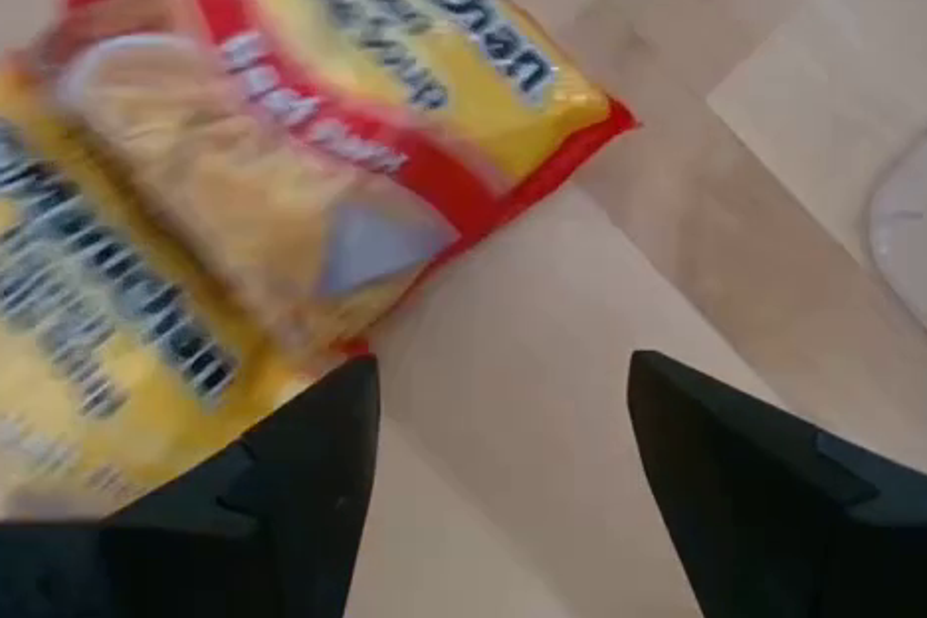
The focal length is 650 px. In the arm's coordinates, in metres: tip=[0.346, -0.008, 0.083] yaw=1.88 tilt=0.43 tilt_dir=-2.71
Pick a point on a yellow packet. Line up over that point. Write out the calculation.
Yellow packet: at (32, 321)
Spot straight below the gripper: (494, 361)
Error right in the picture: about -0.121 m
Error up in the picture: about 0.012 m
Picture right, in the arm's axes = (cos(yaw), sin(yaw)) = (cos(1.88), sin(1.88)) = (-0.304, 0.953)
Picture up, in the arm's axes = (-sin(yaw), cos(yaw)) = (-0.953, -0.304)
Move = error right * picture right + error up * picture up = -0.121 * (-0.304, 0.953) + 0.012 * (-0.953, -0.304) = (0.025, -0.119) m
Target = tip + move = (0.346, -0.008) + (0.025, -0.119) = (0.371, -0.127) m
Length of the move = sqrt(0.025^2 + (-0.119)^2) = 0.122 m
Lined up before the move (within 0.02 m)? 0.122 >= 0.02, so no
